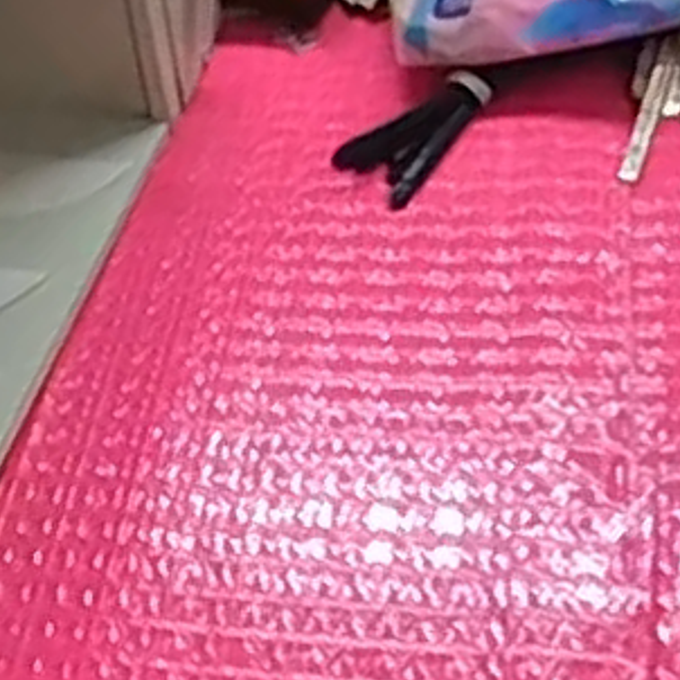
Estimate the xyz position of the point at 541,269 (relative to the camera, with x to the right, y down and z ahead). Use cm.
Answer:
(9.3, -3.3, 64.6)

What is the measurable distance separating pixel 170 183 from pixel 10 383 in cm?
15.7

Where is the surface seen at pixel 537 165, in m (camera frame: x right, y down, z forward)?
(0.099, -0.088, 0.695)

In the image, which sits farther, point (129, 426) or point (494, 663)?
point (129, 426)

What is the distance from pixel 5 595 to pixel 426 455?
0.183m

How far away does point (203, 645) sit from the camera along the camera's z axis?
1.754 feet

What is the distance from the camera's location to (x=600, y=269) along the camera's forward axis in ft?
2.122

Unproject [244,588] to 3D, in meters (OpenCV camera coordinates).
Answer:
(-0.038, 0.098, 0.550)

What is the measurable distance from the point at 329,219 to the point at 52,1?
186 mm

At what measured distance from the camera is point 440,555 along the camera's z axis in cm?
55.4

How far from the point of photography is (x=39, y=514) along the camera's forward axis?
0.582m

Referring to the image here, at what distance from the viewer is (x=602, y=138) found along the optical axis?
2.338 ft

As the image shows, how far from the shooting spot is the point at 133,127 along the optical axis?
75.7 centimetres

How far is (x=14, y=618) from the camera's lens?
0.547 meters

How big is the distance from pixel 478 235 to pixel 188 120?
19.1 centimetres

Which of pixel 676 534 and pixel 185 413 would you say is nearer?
pixel 676 534

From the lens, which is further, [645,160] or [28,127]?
[28,127]

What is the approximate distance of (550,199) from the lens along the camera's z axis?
678 mm

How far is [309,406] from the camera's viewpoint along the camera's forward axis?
2.006 feet

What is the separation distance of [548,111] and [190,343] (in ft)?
0.761

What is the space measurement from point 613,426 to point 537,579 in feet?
0.274

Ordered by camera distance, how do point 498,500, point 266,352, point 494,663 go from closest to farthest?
point 494,663 < point 498,500 < point 266,352

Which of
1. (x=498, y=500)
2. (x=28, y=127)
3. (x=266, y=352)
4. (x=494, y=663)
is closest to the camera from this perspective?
(x=494, y=663)
